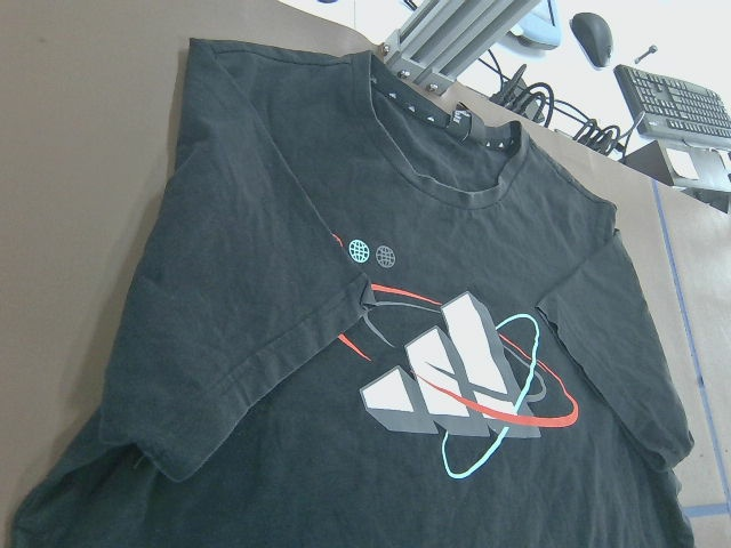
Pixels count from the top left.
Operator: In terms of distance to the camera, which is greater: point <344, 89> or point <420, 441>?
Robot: Point <344, 89> sits farther back.
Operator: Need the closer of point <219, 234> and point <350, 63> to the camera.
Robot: Point <219, 234>, by the look of it.
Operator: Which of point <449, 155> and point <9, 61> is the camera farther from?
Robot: Point <449, 155>.
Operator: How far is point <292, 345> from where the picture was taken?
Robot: 0.335 m from the camera.
